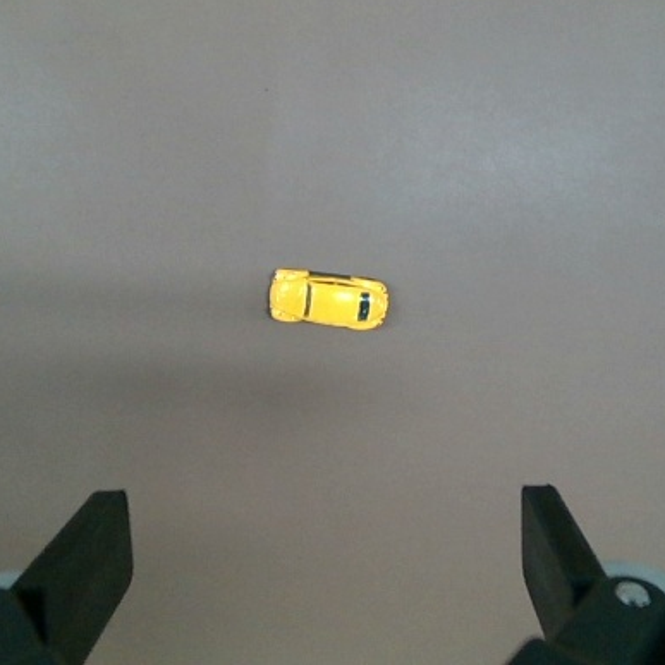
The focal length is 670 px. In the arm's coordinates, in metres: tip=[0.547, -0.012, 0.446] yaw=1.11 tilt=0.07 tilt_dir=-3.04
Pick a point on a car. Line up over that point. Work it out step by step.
Car: at (329, 298)
Where the gripper would land: (373, 297)
Error right in the picture ≈ -0.037 m
Error up in the picture ≈ 0.001 m
Picture right, in the arm's axes = (cos(yaw), sin(yaw)) = (cos(1.11), sin(1.11)) = (0.445, 0.896)
Picture up, in the arm's axes = (-sin(yaw), cos(yaw)) = (-0.896, 0.445)
Move = error right × picture right + error up × picture up = -0.037 × (0.445, 0.896) + 0.001 × (-0.896, 0.445) = (-0.017, -0.033) m
Goal = tip + move = (0.547, -0.012) + (-0.017, -0.033) = (0.530, -0.045) m
Distance to move = √((-0.017)² + (-0.033)²) = 0.037 m
Lined up already (within 0.02 m)? 0.037 ≥ 0.02, so no
